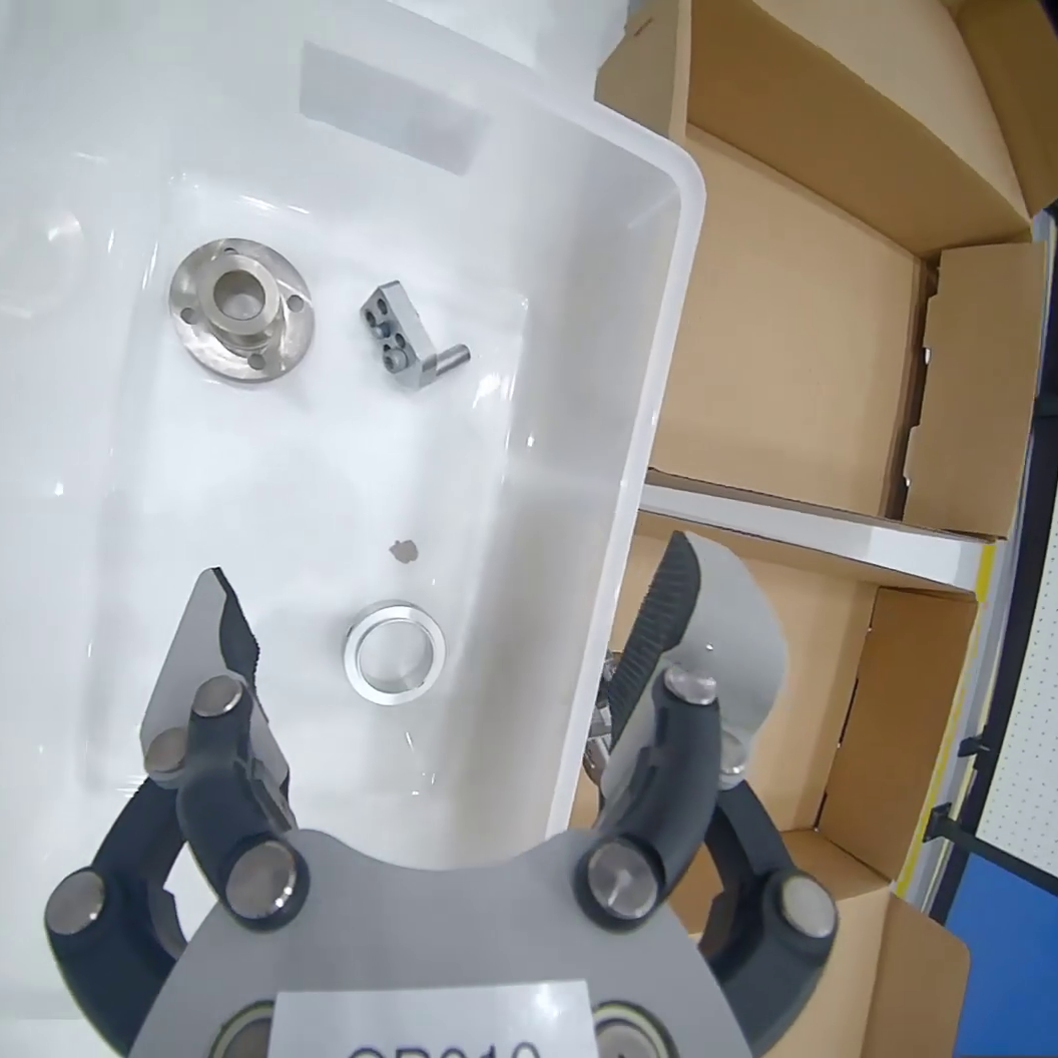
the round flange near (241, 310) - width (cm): 5.5
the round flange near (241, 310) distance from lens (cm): 19.6
